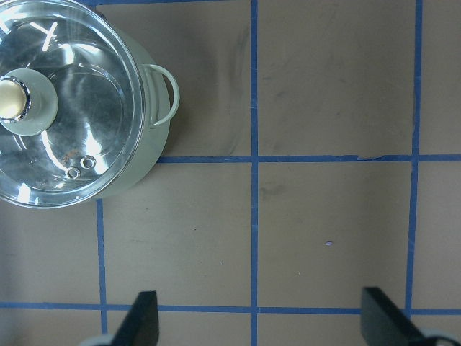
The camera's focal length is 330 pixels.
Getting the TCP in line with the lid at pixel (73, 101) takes 21 centimeters left and 12 centimeters up.
